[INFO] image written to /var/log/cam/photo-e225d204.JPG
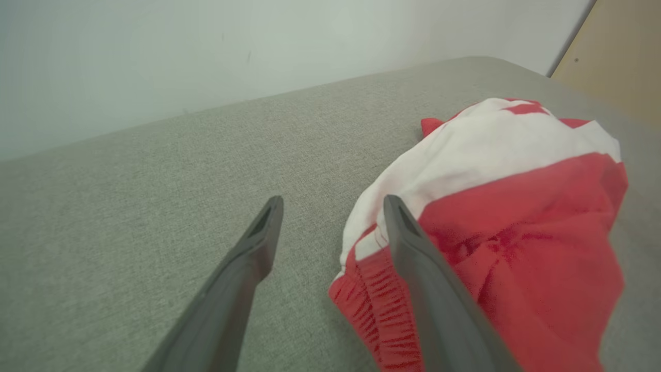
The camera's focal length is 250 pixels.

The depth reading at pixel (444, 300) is 66 mm.
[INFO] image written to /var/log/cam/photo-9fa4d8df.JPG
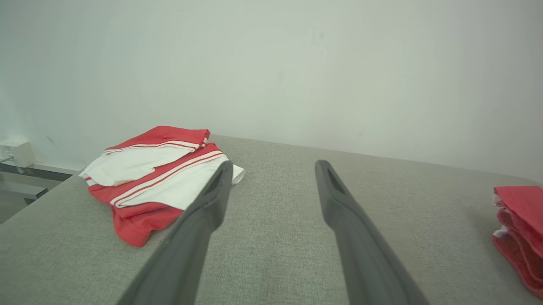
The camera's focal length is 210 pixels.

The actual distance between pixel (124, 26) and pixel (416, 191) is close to 786 mm.
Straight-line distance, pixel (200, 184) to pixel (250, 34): 450 mm.
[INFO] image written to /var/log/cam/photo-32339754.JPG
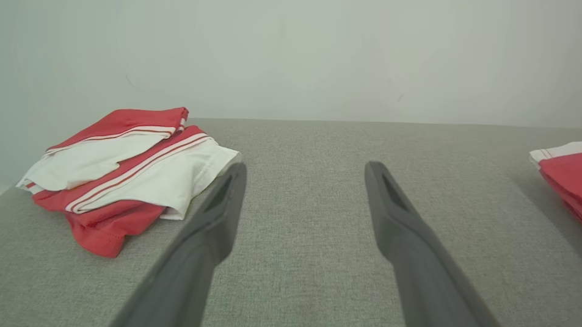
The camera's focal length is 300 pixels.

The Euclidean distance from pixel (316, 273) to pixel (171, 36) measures 565 mm.
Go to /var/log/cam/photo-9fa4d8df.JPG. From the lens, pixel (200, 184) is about 252 mm away.
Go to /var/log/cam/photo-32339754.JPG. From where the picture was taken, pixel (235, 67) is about 627 mm away.
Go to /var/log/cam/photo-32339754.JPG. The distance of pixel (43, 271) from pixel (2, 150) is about 696 mm.
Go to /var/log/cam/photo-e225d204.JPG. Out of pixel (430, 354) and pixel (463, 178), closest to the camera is pixel (430, 354).
